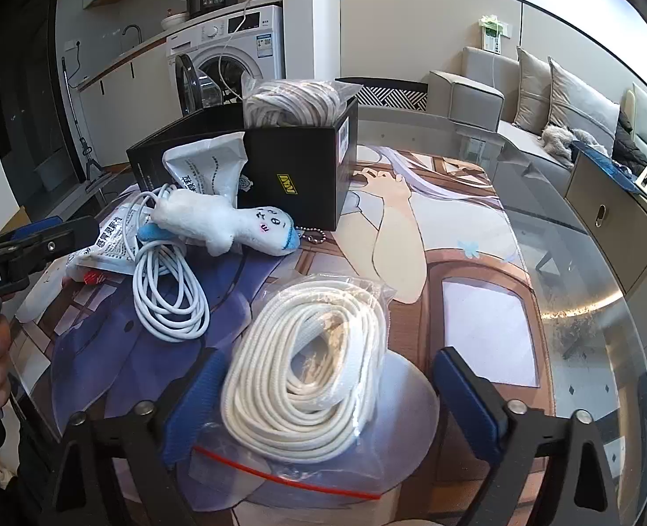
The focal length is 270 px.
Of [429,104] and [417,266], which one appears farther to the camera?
[429,104]

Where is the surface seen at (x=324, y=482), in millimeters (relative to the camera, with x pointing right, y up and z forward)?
(0, -84, 79)

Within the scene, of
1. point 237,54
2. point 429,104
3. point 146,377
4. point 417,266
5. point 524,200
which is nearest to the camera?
point 146,377

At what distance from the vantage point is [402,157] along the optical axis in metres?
0.290

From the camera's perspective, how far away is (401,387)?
10.8cm

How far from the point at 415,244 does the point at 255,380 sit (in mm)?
135

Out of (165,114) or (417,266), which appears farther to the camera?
(165,114)

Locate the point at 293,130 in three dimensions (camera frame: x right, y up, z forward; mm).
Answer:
(-17, 76, 142)

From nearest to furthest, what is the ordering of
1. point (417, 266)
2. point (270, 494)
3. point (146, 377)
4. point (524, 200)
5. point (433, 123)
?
1. point (270, 494)
2. point (146, 377)
3. point (417, 266)
4. point (524, 200)
5. point (433, 123)

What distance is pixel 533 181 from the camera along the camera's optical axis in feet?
0.903

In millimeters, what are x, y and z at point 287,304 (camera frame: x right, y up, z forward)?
(-16, -18, 117)

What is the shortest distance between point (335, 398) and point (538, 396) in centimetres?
10.8

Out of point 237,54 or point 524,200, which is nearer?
point 524,200

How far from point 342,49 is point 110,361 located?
174.1 cm

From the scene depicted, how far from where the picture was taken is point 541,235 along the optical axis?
0.616 feet

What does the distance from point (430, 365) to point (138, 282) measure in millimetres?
152

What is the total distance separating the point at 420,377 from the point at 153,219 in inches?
6.06

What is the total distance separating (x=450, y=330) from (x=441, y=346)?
1.2 centimetres

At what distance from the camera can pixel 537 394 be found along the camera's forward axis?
0.307 feet

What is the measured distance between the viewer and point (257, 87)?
0.132 m

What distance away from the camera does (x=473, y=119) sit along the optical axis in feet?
2.291

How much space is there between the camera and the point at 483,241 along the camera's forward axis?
0.179m

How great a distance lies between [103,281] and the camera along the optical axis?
0.535ft
